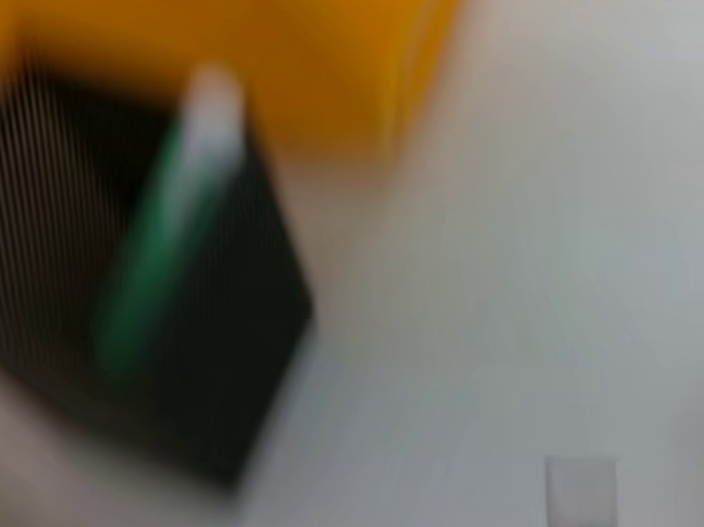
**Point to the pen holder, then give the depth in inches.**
(202, 380), 9.7in

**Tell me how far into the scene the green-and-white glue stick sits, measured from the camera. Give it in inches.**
8.5in or so.

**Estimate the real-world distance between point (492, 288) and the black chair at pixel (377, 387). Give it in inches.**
This photo doesn't show any black chair.

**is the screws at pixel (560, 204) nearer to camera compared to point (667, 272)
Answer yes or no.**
I can't tell, because I don't see any screws.

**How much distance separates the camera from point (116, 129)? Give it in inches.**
About 10.1in.

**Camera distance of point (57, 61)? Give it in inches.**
9.5in, roughly.

